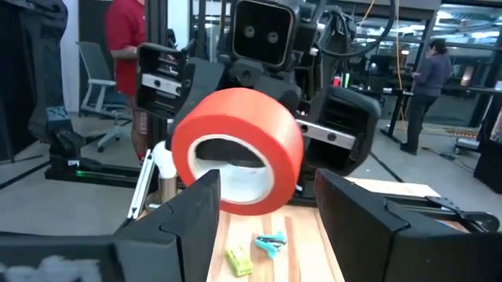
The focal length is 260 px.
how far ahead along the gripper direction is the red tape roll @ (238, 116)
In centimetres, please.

Something like 0.6 centimetres.

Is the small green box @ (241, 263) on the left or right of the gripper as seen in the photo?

Left, that's it.

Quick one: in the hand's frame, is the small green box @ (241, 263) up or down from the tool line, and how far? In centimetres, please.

It's 27.3 centimetres down in the gripper's frame.

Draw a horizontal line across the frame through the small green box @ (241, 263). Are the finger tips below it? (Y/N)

N.

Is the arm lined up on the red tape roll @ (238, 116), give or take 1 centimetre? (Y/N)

N

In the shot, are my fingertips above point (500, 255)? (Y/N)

Y.

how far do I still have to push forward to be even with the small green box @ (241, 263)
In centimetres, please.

21.7 centimetres from the fingertips.

